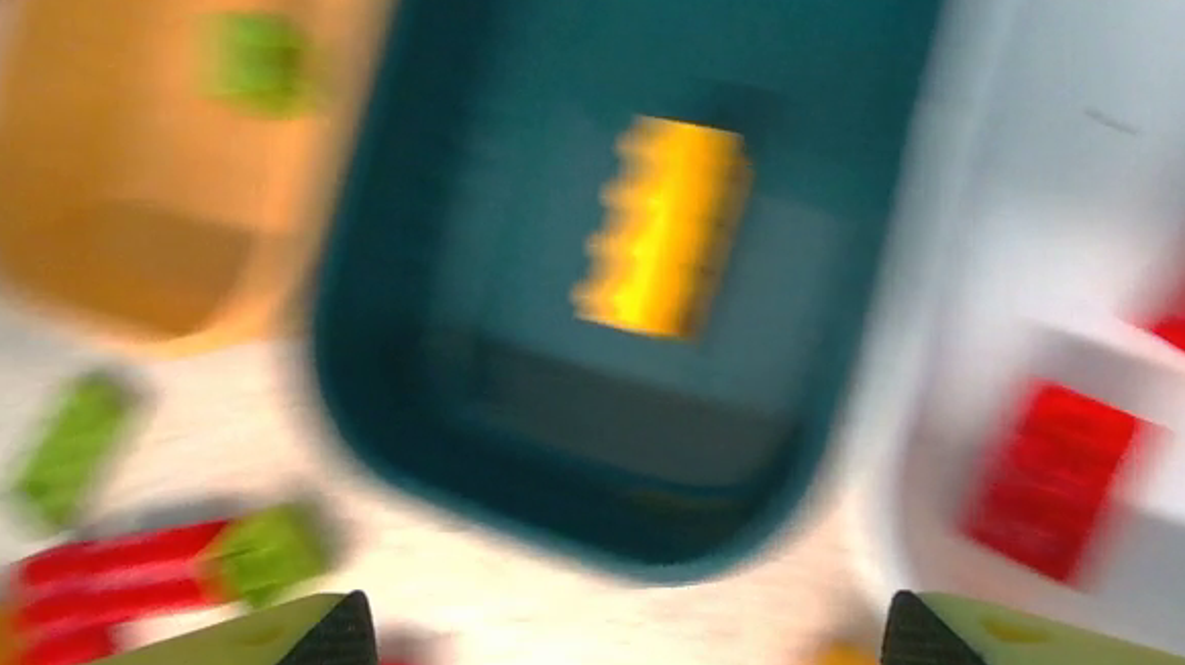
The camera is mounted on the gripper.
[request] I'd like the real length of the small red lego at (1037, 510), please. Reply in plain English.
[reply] That's around 46 mm.
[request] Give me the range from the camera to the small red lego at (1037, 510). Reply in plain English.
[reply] Roughly 208 mm from the viewpoint.
